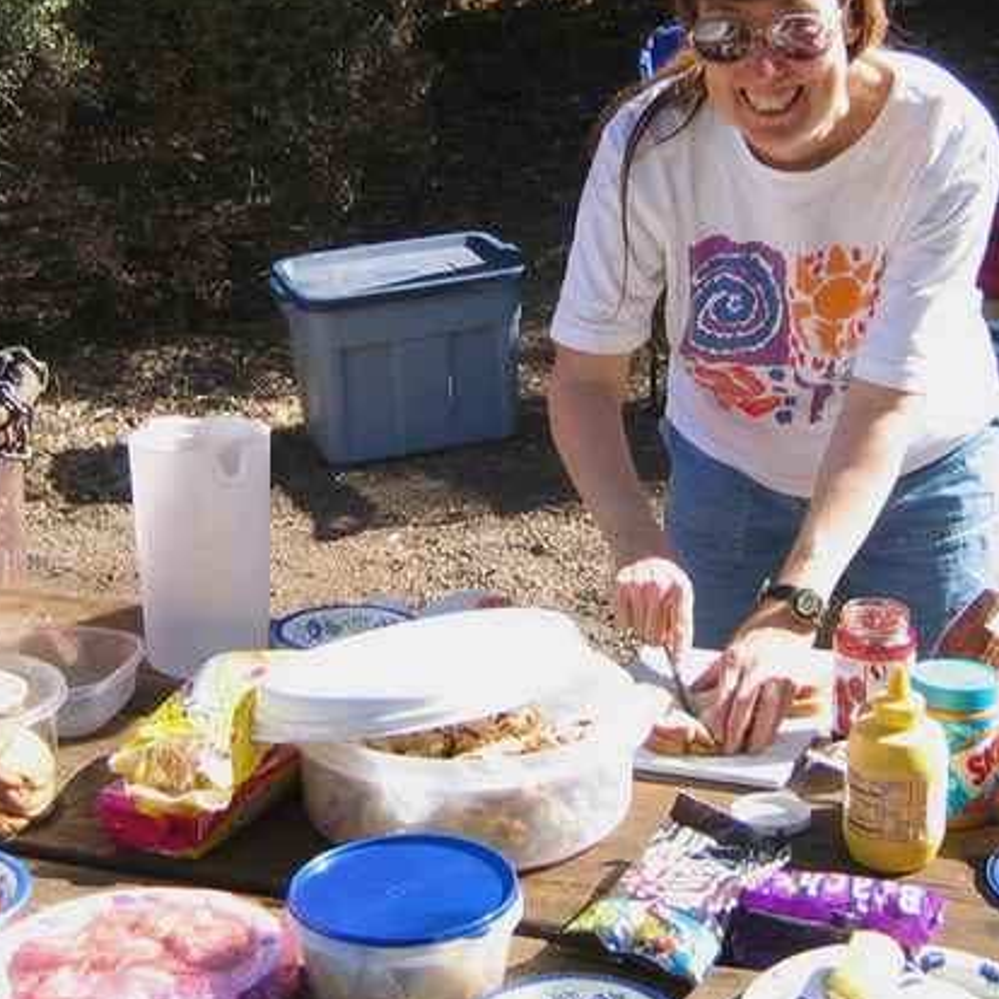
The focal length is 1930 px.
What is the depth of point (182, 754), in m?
1.93
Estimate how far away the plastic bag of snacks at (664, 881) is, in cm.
174.2
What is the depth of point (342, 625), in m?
2.38
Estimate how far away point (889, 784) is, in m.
1.82
